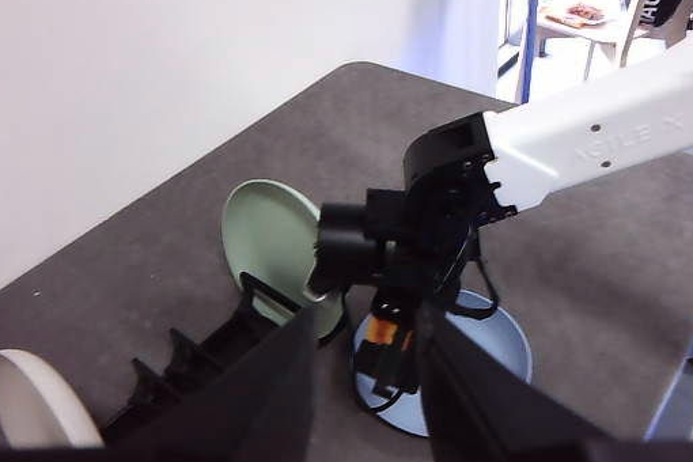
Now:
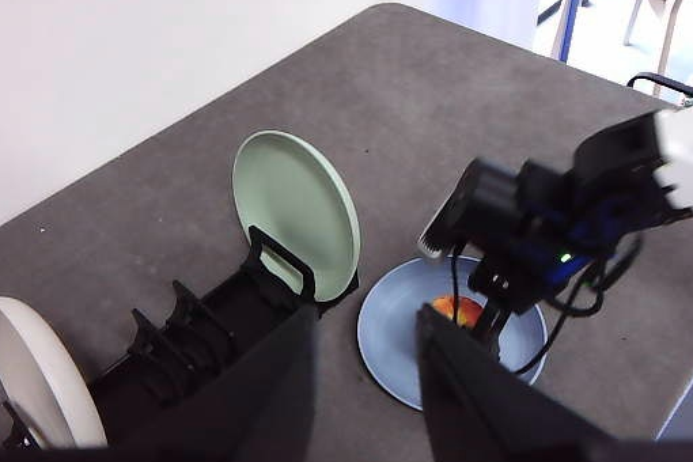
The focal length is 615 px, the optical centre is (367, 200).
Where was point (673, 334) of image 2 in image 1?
[648, 346]
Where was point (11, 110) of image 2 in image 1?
[5, 179]
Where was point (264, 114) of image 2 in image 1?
[247, 170]
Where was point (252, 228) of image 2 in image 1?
[242, 275]
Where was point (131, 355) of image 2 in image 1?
[132, 405]
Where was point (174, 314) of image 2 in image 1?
[172, 363]
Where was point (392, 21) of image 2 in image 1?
[361, 77]
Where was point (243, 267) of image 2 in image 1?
[237, 313]
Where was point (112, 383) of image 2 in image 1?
[114, 435]
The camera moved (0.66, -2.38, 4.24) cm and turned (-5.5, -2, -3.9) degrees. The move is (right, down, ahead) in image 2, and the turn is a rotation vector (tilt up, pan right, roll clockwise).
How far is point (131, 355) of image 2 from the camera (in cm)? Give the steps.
Match in image 1: (132, 405)
Lens distortion: small
Without the rotation = (132, 405) rotated by (5.5, 2, 3.9) degrees = (151, 324)
Shift in y = 324 − 355 = -31 px
Pixels from centre = 324 − 200 = 124 px
Depth = (focal length × move down − pixels from centre × move ahead) ÷ shift = (615 × (-2.38) − 124 × 4.24) ÷ (-31) = (-1463.7 − 525.76) ÷ (-31) = -1989.46 ÷ (-31) = 64.2 cm
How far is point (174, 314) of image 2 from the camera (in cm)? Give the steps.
Match in image 1: (172, 363)
Lens distortion: small
Without the rotation = (172, 363) rotated by (5.5, 2, 3.9) degrees = (191, 287)
Shift in y = 287 − 314 = -27 px
Pixels from centre = 287 − 200 = 87 px
Depth = (focal length × move down − pixels from centre × move ahead) ÷ shift = (615 × (-2.38) − 87 × 4.24) ÷ (-27) = (-1463.7 − 368.88) ÷ (-27) = -1832.58 ÷ (-27) = 67.9 cm
